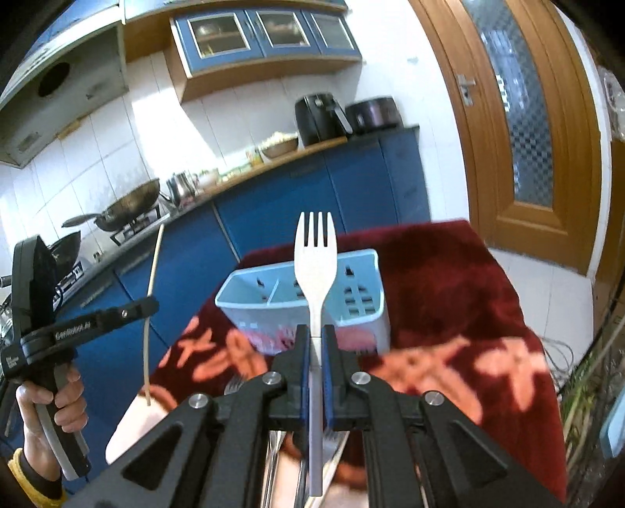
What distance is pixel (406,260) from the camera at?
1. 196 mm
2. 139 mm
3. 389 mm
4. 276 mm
3
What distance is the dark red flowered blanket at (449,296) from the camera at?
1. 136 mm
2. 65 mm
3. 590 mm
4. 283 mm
4
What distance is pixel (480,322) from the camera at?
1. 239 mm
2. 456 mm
1
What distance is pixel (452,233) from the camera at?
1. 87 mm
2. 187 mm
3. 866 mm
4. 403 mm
4
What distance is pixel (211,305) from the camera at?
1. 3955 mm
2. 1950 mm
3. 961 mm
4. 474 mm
4
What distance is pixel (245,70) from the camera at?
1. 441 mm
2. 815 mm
2
